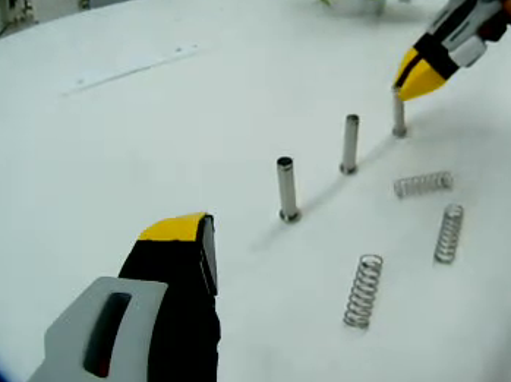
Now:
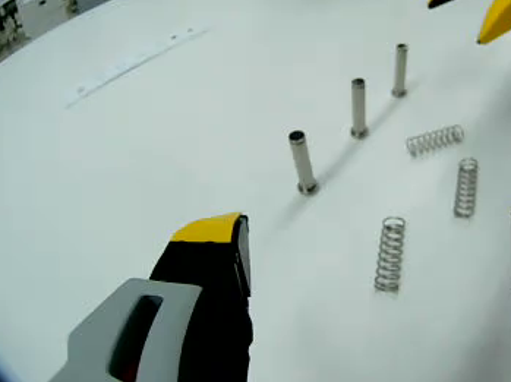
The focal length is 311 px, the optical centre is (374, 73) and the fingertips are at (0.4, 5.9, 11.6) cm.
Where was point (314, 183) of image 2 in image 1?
[296, 212]
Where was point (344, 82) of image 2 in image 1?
[340, 116]
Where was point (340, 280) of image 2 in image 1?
[312, 310]
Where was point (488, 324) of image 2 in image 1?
[458, 369]
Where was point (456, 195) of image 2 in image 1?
[438, 240]
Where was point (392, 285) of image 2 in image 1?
[361, 321]
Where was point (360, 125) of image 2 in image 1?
[350, 161]
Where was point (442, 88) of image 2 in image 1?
[437, 133]
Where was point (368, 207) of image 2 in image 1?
[347, 242]
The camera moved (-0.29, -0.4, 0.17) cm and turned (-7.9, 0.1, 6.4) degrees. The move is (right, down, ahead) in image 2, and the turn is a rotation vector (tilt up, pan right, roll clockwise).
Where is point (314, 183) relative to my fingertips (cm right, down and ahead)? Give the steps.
Match in image 1: (296, 212)
Lens distortion: too large to triangulate
Depth by eye ≈ 22.9 cm
Right of the camera ≈ -4.8 cm
Down from the camera ≈ 8.6 cm
From the fingertips = (right, down, depth) − fingertips = (-4.8, 8.6, 22.9) − (0.4, 5.9, 11.6) = (-5.2, 2.7, 11.3) cm
Between the fingers? no
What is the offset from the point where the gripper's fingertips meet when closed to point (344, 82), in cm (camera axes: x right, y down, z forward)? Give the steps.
Match in image 1: (340, 116)
Lens distortion: small
Without the rotation = (340, 116) rotated by (7.9, -0.1, -6.4) degrees = (342, 76)
Disparity in y = 76 − 82 = -6 px, too small to triangulate
Depth by eye ≈ 36.0 cm
Right of the camera = (x − centre x) × depth / focal length = (344 − 374) × 36.0 / 311 = -3.5 cm
Down from the camera = (y − centre y) × depth / focal length = (82 − 73) × 36.0 / 311 = 1.0 cm
From the fingertips = (right, down, depth) − fingertips = (-3.5, 1.0, 36.0) − (0.4, 5.9, 11.6) = (-3.9, -4.9, 24.4) cm
Between the fingers? no
